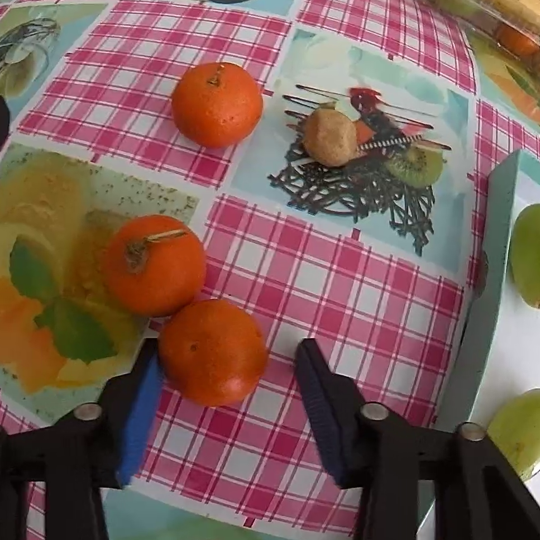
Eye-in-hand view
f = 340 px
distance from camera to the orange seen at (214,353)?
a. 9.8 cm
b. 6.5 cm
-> a. 9.8 cm
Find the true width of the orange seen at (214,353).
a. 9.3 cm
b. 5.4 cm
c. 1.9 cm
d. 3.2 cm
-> d. 3.2 cm
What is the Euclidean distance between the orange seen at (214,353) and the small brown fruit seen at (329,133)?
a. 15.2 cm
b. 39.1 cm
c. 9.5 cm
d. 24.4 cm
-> c. 9.5 cm
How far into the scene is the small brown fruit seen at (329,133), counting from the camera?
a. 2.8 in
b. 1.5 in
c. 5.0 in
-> c. 5.0 in
